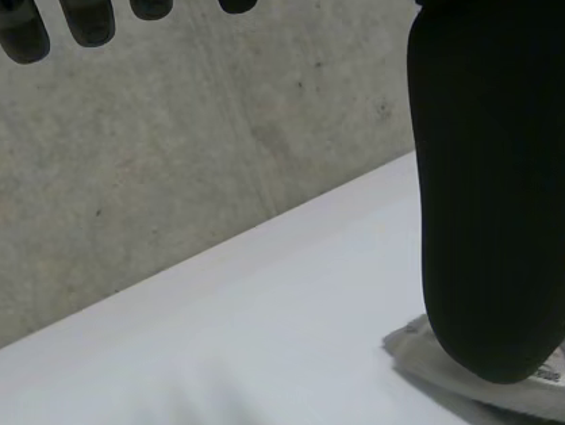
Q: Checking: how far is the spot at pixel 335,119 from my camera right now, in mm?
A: 747
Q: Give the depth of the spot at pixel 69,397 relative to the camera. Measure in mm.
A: 438
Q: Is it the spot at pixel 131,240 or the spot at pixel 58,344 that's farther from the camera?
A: spot at pixel 131,240
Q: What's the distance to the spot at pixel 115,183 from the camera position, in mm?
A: 635
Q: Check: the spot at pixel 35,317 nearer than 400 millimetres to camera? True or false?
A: false
